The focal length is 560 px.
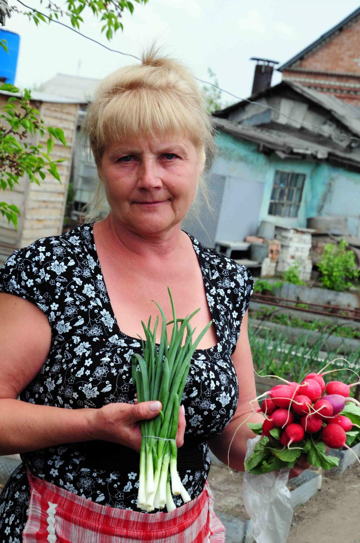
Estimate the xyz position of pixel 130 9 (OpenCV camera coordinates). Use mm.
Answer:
(-270, -1430, 3066)

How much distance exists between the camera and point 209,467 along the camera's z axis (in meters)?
1.76

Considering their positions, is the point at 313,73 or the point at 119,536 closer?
the point at 119,536

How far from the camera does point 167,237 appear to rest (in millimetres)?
1778

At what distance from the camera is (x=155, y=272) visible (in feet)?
5.78

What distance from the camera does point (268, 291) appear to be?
37.8ft

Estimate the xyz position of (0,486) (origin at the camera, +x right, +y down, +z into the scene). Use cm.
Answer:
(-111, 133, 347)

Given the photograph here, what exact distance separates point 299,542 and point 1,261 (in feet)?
24.9

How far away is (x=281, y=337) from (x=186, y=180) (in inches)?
161

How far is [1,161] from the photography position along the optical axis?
2.62 m

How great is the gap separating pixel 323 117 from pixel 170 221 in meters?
15.1

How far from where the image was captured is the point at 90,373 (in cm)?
144

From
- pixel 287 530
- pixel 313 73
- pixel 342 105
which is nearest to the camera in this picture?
pixel 287 530

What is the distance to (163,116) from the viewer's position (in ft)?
5.18

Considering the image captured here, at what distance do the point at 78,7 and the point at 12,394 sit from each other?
92.0 inches

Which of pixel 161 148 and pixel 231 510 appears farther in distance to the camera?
pixel 231 510

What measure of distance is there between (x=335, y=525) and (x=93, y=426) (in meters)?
2.69

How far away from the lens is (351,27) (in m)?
21.7

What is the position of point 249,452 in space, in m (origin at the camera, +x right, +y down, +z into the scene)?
(0.21, 0.54, 1.68)

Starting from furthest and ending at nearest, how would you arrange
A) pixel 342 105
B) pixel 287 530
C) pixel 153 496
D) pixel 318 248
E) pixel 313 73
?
pixel 313 73 → pixel 342 105 → pixel 318 248 → pixel 287 530 → pixel 153 496

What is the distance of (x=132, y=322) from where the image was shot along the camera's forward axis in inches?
62.6

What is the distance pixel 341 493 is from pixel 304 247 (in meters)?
9.83
